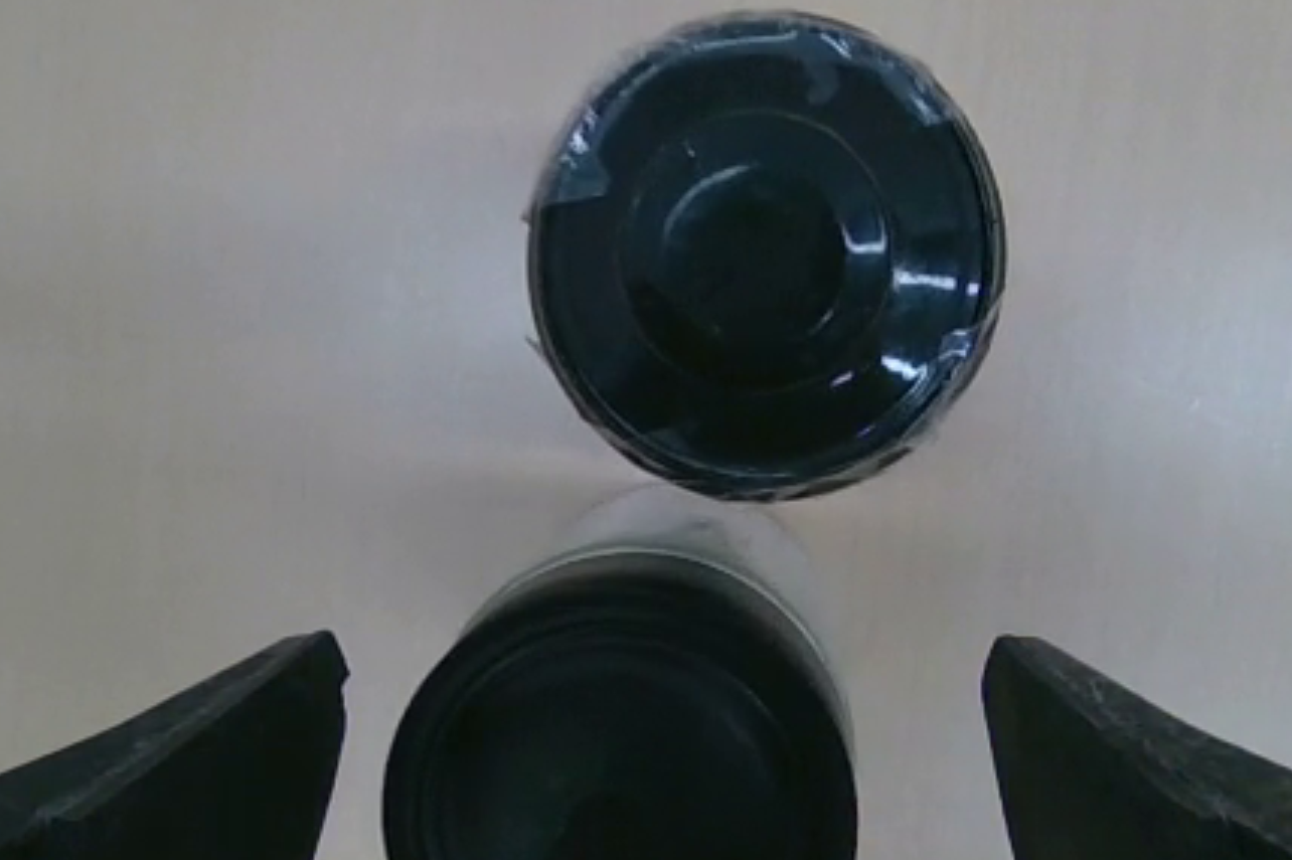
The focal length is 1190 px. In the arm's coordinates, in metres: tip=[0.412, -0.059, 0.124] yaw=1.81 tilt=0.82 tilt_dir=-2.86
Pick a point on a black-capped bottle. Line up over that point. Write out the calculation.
Black-capped bottle: at (626, 813)
Spot straight below the gripper: (662, 658)
Error right in the image ≈ -0.003 m
Error up in the image ≈ -0.016 m
Image right, in the arm's axes = (cos(yaw), sin(yaw)) = (cos(1.81), sin(1.81)) = (-0.237, 0.972)
Image up, in the arm's axes = (-sin(yaw), cos(yaw)) = (-0.972, -0.237)
Move = error right · image right + error up · image up = -0.003 · (-0.237, 0.972) + (-0.016) · (-0.972, -0.237) = (0.016, 0.001) m
Target = tip + move = (0.412, -0.059) + (0.016, 0.001) = (0.428, -0.058) m
Length of the move = √(0.016² + 0.001²) = 0.016 m
Lined up before the move (within 0.02 m)? 0.016 < 0.02, so yes
